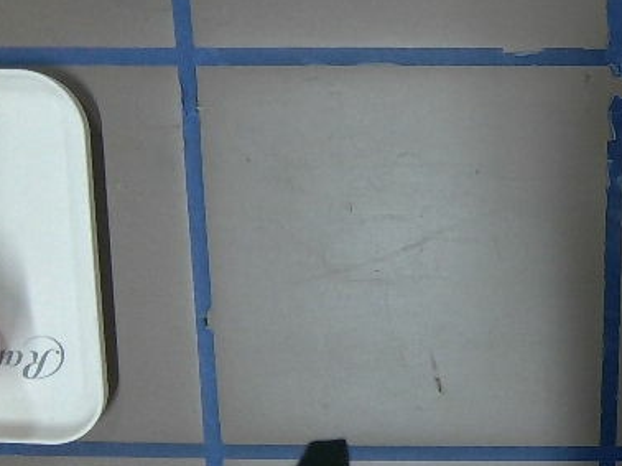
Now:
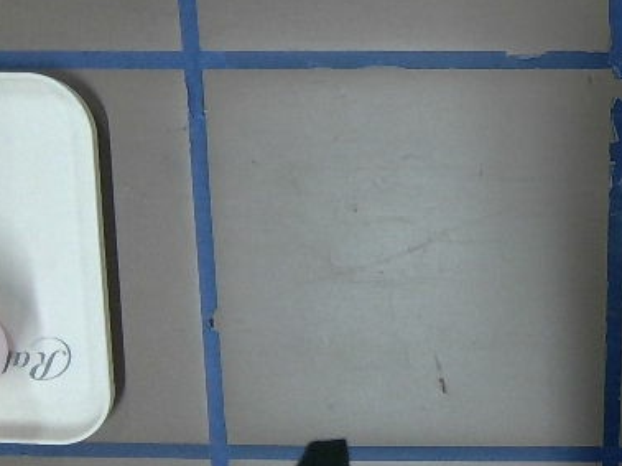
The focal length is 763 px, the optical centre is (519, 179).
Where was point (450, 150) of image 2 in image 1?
[446, 148]
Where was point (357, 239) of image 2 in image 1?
[353, 238]
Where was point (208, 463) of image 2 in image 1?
[202, 463]
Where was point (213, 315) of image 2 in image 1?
[206, 314]
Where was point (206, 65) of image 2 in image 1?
[200, 61]
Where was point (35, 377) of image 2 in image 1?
[28, 377]
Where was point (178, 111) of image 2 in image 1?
[172, 108]
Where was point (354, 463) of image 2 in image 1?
[353, 463]
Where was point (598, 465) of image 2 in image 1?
[595, 464]
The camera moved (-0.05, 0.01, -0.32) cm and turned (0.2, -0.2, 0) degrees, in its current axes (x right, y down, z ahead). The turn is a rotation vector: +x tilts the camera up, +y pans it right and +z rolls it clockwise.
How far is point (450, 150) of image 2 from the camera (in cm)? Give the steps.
In image 1: (446, 148)
Lens distortion: small
With the camera's turn undone = (446, 148) rotated by (-0.2, 0.2, 0) degrees = (449, 151)
Shift in x = 449 - 450 = -1 px, too small to triangulate
Depth ≈ 43.9 cm
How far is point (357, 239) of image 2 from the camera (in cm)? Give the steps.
In image 1: (353, 238)
Lens distortion: small
With the camera's turn undone = (353, 238) rotated by (-0.2, 0.2, 0) degrees = (356, 241)
Shift in y = 241 - 239 = 2 px, too small to triangulate
Depth ≈ 44.9 cm
